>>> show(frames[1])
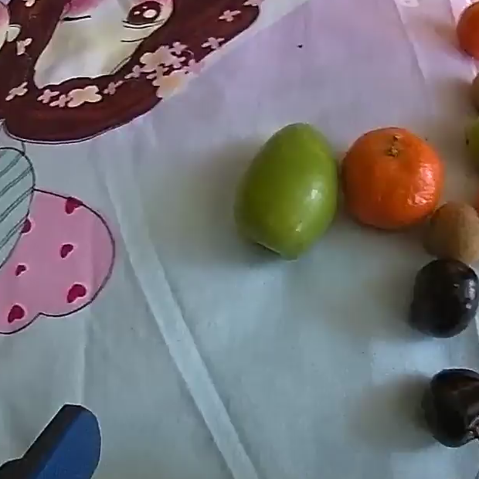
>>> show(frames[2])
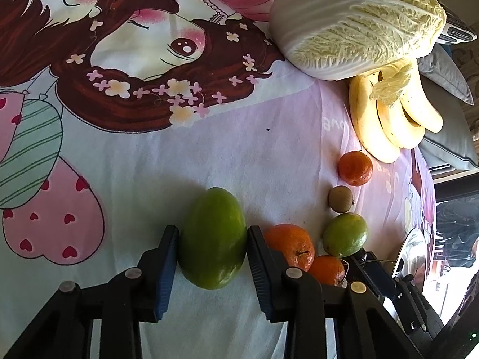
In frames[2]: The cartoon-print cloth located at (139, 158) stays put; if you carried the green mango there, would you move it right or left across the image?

Left

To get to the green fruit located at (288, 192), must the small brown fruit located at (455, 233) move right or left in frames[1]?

Left

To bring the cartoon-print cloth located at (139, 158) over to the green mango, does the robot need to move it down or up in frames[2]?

Down

